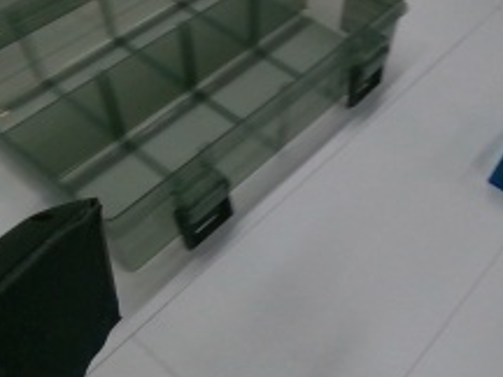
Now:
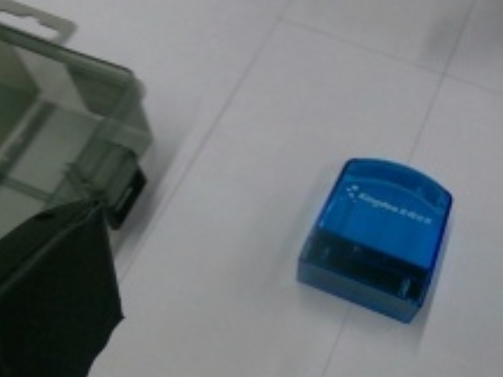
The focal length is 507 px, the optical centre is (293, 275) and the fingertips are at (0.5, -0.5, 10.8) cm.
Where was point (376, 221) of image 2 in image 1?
out of view
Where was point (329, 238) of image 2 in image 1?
out of view
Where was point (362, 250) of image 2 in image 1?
out of view
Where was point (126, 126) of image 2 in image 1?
[385, 32]
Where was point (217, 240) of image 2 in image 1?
[426, 138]
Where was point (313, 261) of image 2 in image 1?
out of view
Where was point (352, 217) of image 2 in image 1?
out of view
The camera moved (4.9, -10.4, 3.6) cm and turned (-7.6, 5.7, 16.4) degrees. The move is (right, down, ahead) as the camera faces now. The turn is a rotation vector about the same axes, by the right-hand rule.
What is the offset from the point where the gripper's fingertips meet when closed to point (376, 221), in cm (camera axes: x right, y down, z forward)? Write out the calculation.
Match in image 1: out of view, so can't triangulate
Depth ≈ 20.3 cm
Right of the camera = (x - centre x) × depth / focal length = (376 - 293) × 20.3 / 507 = 3.3 cm
Down from the camera = (y - centre y) × depth / focal length = (221 - 275) × 20.3 / 507 = -2.2 cm
From the fingertips = (right, down, depth) - fingertips = (3.3, -2.2, 20.3) - (0.5, -0.5, 10.8) = (2.8, -1.7, 9.5) cm
Between the fingers? no
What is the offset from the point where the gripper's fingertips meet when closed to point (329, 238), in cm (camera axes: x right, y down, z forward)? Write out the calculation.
Match in image 1: out of view, so can't triangulate
Depth ≈ 19.9 cm
Right of the camera = (x - centre x) × depth / focal length = (329 - 293) × 19.9 / 507 = 1.4 cm
Down from the camera = (y - centre y) × depth / focal length = (238 - 275) × 19.9 / 507 = -1.5 cm
From the fingertips = (right, down, depth) - fingertips = (1.4, -1.5, 19.9) - (0.5, -0.5, 10.8) = (0.9, -1.0, 9.1) cm
Between the fingers? no
